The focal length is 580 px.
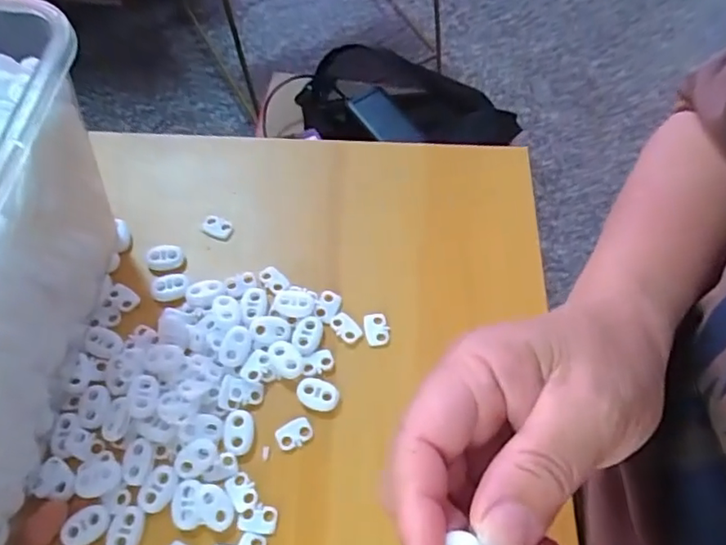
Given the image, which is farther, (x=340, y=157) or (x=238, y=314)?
(x=340, y=157)

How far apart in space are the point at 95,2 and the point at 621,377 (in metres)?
1.405

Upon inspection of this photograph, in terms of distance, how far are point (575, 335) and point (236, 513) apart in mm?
179

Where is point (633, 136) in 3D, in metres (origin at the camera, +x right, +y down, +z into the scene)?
(0.503, -0.254, 1.105)

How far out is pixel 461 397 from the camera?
0.182m

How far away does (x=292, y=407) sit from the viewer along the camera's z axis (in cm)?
30.2

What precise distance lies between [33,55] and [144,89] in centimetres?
95.2

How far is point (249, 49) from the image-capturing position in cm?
120.9

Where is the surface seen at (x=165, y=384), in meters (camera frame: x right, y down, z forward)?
(-0.104, 0.059, 0.304)

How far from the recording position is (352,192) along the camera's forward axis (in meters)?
0.439

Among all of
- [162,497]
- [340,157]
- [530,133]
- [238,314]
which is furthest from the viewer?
[530,133]

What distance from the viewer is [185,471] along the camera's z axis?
0.925 feet

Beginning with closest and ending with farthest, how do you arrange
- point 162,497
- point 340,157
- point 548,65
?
point 162,497 < point 340,157 < point 548,65

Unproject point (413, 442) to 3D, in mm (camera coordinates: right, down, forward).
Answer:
(15, 51, 176)

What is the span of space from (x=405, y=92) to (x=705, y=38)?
35.35 inches

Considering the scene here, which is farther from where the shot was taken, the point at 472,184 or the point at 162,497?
the point at 472,184

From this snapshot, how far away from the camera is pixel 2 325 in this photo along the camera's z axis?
0.742ft

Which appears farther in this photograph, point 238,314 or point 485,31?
point 485,31

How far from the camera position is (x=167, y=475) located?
28.2 cm

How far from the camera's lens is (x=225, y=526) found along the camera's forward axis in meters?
0.273

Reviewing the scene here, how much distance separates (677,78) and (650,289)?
3.920 ft

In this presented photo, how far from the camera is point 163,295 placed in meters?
0.327

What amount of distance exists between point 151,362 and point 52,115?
131 millimetres
